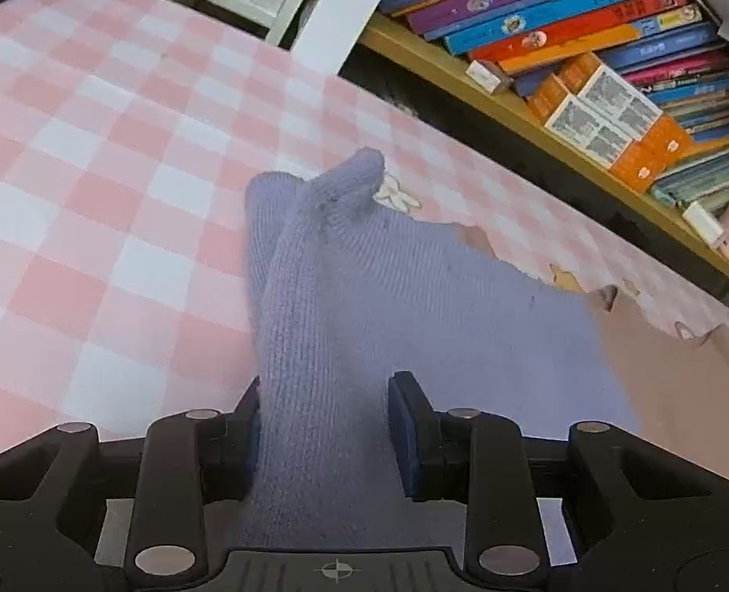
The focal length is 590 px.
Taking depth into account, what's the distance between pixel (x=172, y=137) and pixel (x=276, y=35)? Approx. 9.2 inches.
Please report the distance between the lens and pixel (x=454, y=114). Approx. 20.2 inches.
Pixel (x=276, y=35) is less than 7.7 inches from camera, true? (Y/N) N.
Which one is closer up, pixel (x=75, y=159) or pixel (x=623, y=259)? Pixel (x=75, y=159).
